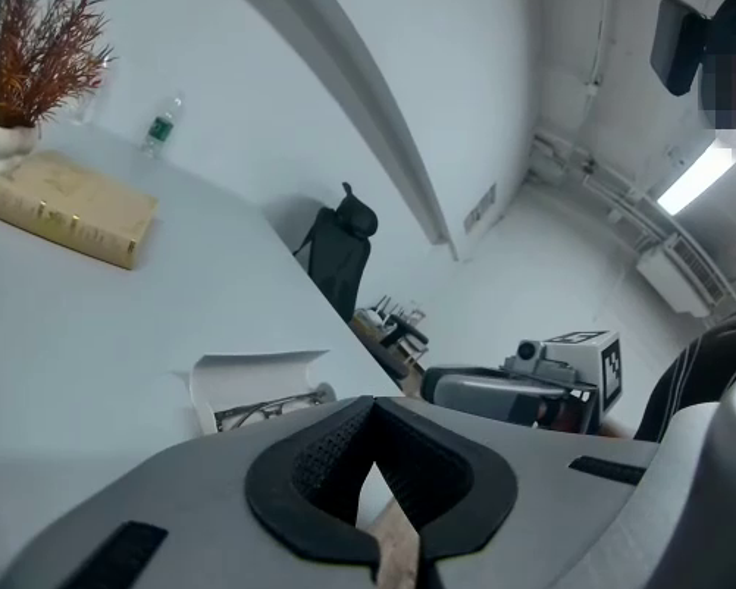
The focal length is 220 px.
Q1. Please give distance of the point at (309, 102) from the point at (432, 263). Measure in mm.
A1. It comes to 2040 mm.

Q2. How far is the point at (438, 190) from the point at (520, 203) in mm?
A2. My estimate is 1937 mm.

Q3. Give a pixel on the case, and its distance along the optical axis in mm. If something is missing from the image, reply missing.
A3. (256, 382), 231 mm

